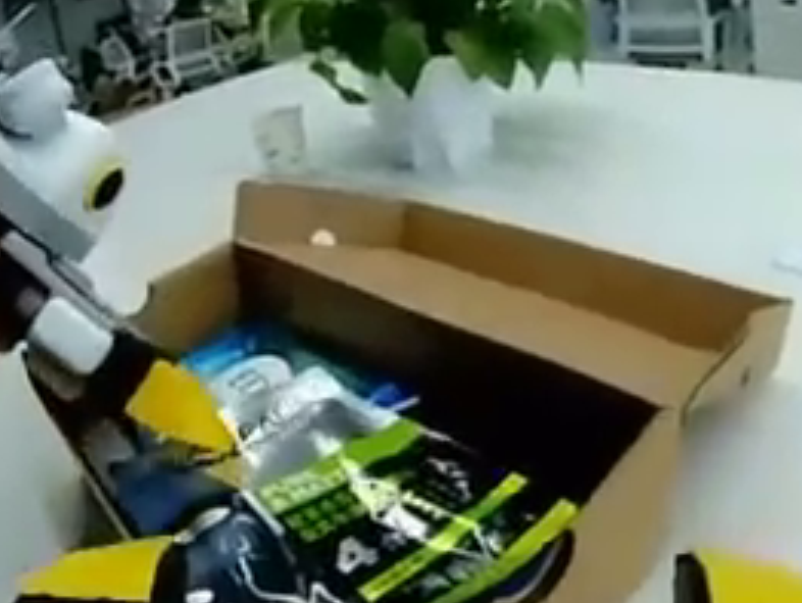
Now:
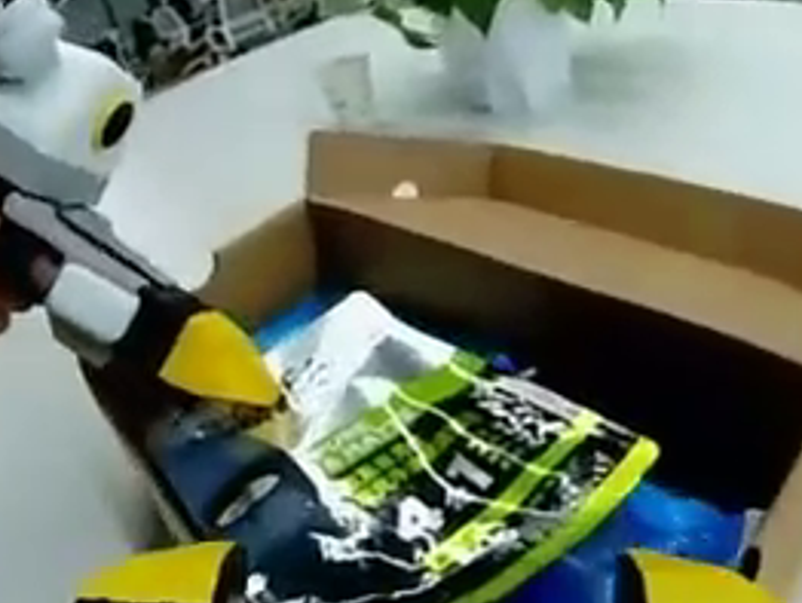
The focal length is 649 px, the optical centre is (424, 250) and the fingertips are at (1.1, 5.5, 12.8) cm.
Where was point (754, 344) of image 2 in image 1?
[597, 379]
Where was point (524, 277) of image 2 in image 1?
[421, 321]
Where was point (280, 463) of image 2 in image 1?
[230, 498]
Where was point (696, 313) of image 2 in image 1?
[556, 353]
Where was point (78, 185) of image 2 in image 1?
[70, 240]
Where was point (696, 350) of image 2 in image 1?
[548, 383]
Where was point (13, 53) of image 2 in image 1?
[26, 112]
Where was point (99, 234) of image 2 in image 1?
[80, 284]
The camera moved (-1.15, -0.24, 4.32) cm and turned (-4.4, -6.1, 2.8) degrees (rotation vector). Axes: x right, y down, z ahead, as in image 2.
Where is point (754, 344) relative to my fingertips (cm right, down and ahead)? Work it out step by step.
In image 1: (597, 379)
Lens distortion: too large to triangulate
Depth ≈ 17.3 cm
Right of the camera ≈ 9.8 cm
Down from the camera ≈ 2.8 cm
From the fingertips = (right, down, depth) - fingertips = (9.8, 2.8, 17.3) - (1.1, 5.5, 12.8) = (8.7, -2.7, 4.5) cm
Would closing now pinch that exact spot? no
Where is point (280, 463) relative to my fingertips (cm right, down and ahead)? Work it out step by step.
In image 1: (230, 498)
Lens distortion: too large to triangulate
Depth ≈ 20.8 cm
Right of the camera ≈ -4.9 cm
Down from the camera ≈ 7.2 cm
From the fingertips = (right, down, depth) - fingertips = (-4.9, 7.2, 20.8) - (1.1, 5.5, 12.8) = (-6.0, 1.7, 8.0) cm
Would closing now pinch that exact spot? no
